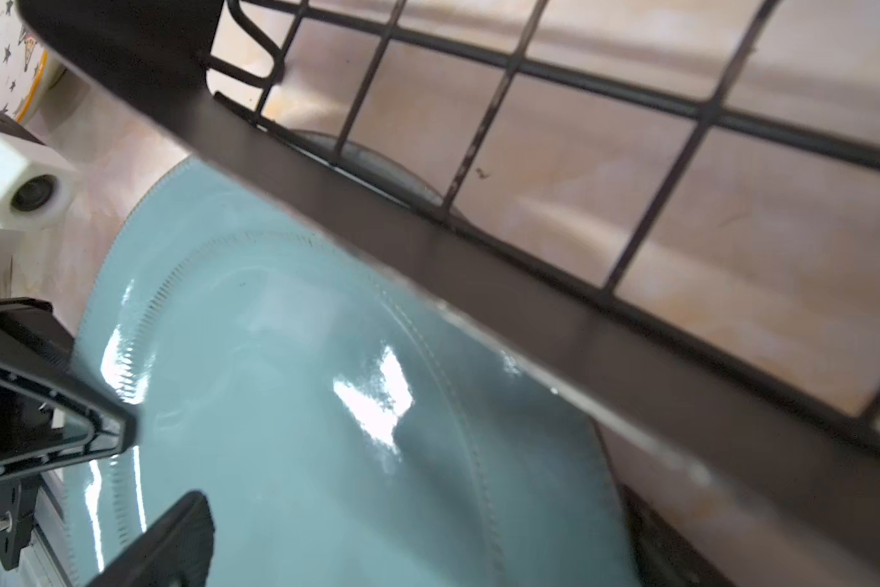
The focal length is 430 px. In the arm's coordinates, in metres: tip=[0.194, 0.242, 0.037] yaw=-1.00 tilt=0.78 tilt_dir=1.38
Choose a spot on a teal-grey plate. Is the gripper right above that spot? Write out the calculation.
Teal-grey plate: pixel (402, 477)
Going straight down, the gripper lands at: (432, 488)
Gap right in the image ≈ -0.010 m
Gap up in the image ≈ -0.001 m
Image right, in the arm's axes = (cos(yaw), sin(yaw)) = (cos(-1.00), sin(-1.00)) = (0.540, -0.841)
Image up, in the arm's axes = (-sin(yaw), cos(yaw)) = (0.841, 0.540)
Move = gap right * image right + gap up * image up = -0.010 * (0.540, -0.841) + (-0.001) * (0.841, 0.540) = (-0.006, 0.008) m
New position = tip + move = (0.194, 0.242) + (-0.006, 0.008) = (0.188, 0.250) m
Length of the move = sqrt((-0.006)^2 + 0.008^2) = 0.010 m
Lined up (within 0.02 m)? 0.010 < 0.02, so yes
